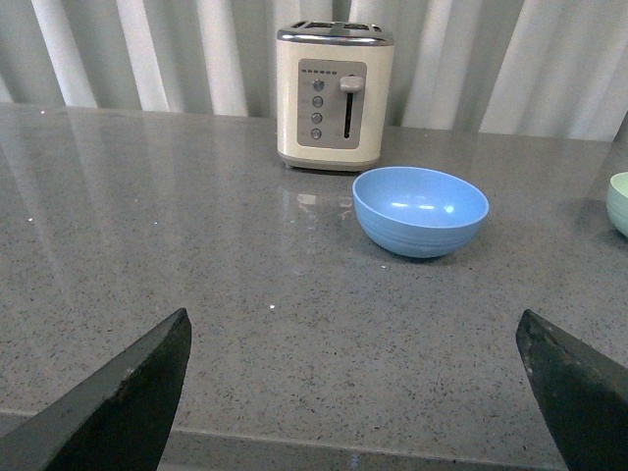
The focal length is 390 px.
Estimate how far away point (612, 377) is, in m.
0.075
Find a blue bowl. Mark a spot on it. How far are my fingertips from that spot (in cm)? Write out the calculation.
Where the fingertips would meet: at (348, 323), depth ≈ 10.2 cm
Blue bowl: at (422, 213), depth ≈ 45.5 cm
Forward = object depth − fingertip depth = 45.5 − 10.2 = 35.3 cm
Right of the fingertips ≈ 11.7 cm
Down from the fingertips ≈ -5.4 cm
Straight-line distance = √(forward² + right² + down²) = √(35.3² + 11.7² + (-5.4)²) = 37.6 cm
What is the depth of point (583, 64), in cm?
72.7
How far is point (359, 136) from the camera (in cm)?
52.9
